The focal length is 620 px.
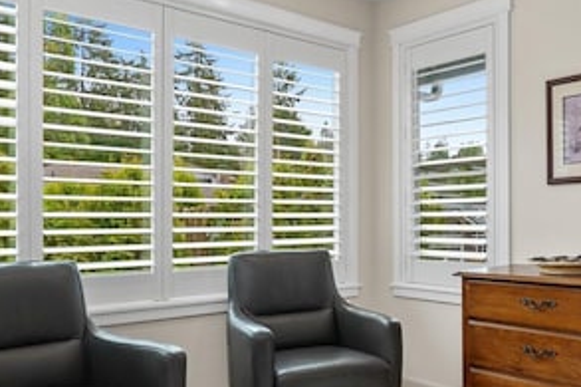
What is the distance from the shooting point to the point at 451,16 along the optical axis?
3.85 metres

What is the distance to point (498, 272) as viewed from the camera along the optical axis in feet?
9.48

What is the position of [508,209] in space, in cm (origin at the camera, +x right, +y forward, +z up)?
(128, 349, -9)

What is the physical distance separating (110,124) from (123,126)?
7cm

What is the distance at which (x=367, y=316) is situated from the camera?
3.26 meters

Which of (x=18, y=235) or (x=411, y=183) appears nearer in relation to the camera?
(x=18, y=235)

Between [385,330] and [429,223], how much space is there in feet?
3.74

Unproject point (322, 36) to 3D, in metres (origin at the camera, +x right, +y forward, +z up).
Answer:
(0.23, 4.17, 1.04)

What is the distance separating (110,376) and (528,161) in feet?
7.96

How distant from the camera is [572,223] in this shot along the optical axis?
317 centimetres

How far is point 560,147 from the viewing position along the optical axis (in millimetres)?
3231

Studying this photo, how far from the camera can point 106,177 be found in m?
3.29

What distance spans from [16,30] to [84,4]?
37 centimetres

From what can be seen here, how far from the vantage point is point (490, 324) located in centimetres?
290

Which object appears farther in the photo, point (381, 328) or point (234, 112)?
point (234, 112)

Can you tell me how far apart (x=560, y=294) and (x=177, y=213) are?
6.76 ft

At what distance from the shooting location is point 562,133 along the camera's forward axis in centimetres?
322

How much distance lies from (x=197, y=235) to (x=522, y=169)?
75.0 inches

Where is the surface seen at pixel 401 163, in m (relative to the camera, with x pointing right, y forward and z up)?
(0.78, 4.21, 0.20)

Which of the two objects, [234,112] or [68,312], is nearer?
[68,312]

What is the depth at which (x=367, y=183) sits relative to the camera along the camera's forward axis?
4.39 meters
